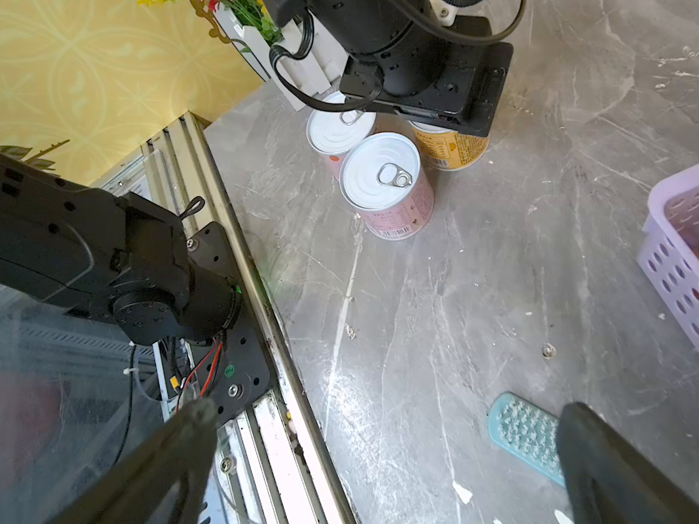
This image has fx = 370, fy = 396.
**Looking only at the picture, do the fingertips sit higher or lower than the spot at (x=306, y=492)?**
Higher.

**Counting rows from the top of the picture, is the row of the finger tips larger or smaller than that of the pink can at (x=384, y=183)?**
Larger.

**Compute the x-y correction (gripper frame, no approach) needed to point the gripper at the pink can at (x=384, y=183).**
Right: 0.004 m, then down: 0.034 m.

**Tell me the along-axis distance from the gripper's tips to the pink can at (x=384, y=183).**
0.232 m.

